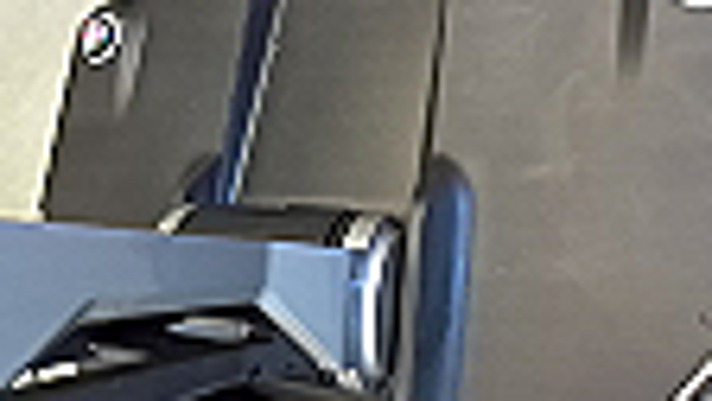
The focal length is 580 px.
### what's the real distance pixel column 314, row 346 to pixel column 41, row 327
[centimetres] Roughly is fine.
18 cm

### Work out which of pixel column 295, row 327 and pixel column 702, row 155 is closer to the camera.
pixel column 295, row 327

### How much deeper does pixel column 588, row 200 sit in the image than pixel column 41, row 327? [centimetres] Roughly is fine.
23 cm

### Tell me how far it is between pixel column 295, row 327 and pixel column 702, row 155. [centimetres] Roughly is fine.
28 cm

### Estimate depth: pixel column 651, row 28. [centimetres] Roughly is fine.
41 cm

### How far does the camera sit from pixel column 314, row 346? [centimetres] Roughly is fine.
32 cm

### Find the depth of pixel column 499, row 219. [centimetres] Roughly is fine.
41 cm

